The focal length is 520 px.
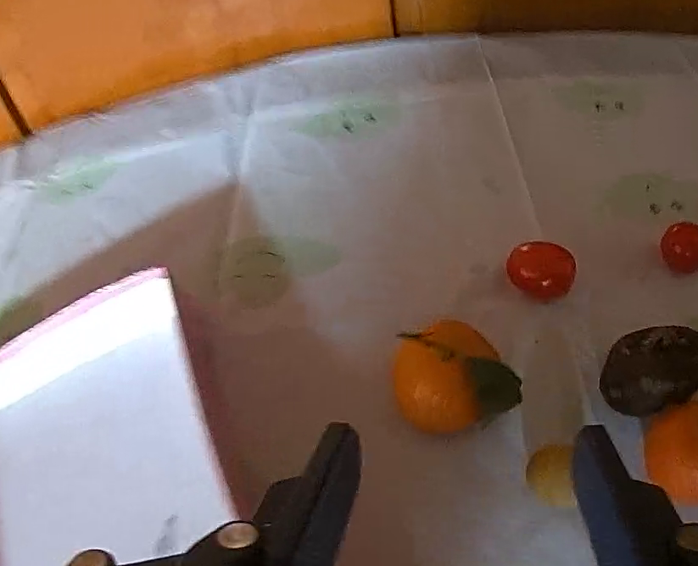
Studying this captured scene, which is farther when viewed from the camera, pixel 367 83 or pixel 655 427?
pixel 367 83

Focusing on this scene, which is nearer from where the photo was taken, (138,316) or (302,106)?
(138,316)

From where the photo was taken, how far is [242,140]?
0.326m

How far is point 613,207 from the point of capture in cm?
24.7

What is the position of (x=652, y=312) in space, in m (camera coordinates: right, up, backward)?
(0.137, -0.013, -0.208)

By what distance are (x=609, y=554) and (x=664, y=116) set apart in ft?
1.019

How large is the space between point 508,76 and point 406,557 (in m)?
0.301

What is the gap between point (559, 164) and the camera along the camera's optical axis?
0.887 feet

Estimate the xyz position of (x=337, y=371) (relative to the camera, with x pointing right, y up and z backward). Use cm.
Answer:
(-0.5, -3.7, -21.7)

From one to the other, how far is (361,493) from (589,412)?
0.095 meters

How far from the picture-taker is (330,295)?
241 mm

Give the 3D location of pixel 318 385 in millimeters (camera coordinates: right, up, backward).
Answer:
(-13, -42, -215)

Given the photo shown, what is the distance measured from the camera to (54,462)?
0.212 m

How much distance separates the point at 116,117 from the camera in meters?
0.386

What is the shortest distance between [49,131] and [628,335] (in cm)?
47.5

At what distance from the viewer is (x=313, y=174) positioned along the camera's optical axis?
0.293 meters

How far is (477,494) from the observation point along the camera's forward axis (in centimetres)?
17.6

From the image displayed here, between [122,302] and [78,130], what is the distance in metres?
0.246

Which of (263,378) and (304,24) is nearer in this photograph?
(263,378)

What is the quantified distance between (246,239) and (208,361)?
0.071 meters

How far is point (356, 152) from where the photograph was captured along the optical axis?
29.9 centimetres

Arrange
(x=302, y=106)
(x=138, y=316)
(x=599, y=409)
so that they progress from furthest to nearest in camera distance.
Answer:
1. (x=302, y=106)
2. (x=138, y=316)
3. (x=599, y=409)

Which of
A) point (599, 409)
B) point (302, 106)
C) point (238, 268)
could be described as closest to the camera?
point (599, 409)
